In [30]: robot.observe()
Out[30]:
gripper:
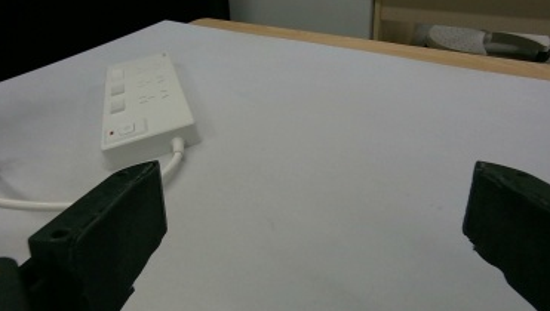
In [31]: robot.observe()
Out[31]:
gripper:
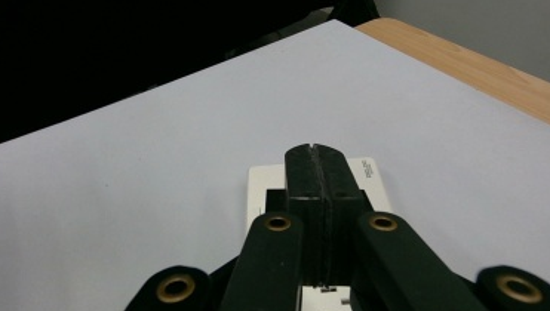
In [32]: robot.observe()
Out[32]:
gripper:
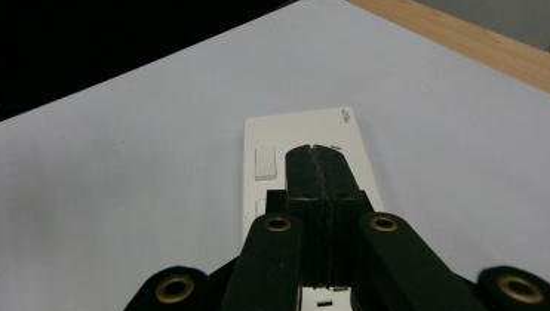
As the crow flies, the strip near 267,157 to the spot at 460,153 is 0.146 metres.
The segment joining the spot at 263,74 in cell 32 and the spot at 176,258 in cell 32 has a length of 0.201 metres.
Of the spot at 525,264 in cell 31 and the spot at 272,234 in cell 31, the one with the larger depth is the spot at 525,264 in cell 31.
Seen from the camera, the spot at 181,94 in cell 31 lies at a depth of 0.332 metres.
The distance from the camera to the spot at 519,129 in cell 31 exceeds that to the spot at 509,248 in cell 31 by 0.066 metres.
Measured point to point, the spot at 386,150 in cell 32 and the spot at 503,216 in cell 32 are 0.088 metres apart.
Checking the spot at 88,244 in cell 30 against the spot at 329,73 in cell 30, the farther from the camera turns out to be the spot at 329,73 in cell 30.
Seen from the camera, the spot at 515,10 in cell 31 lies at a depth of 1.107 metres.
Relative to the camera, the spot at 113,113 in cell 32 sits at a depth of 0.319 metres.
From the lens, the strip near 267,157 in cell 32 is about 0.224 metres away.
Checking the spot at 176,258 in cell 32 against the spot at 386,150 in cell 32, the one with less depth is the spot at 176,258 in cell 32.
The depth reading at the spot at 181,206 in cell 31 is 0.232 metres.
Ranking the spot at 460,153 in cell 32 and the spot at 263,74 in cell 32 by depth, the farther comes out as the spot at 263,74 in cell 32.
